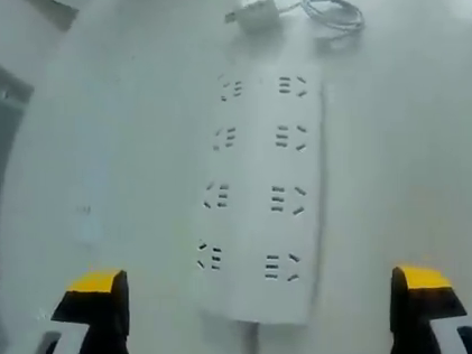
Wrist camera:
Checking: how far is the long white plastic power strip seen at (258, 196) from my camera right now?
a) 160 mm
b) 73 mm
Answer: a) 160 mm
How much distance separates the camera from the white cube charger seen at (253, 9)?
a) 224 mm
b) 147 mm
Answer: a) 224 mm
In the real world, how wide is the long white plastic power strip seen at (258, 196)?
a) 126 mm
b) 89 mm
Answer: b) 89 mm
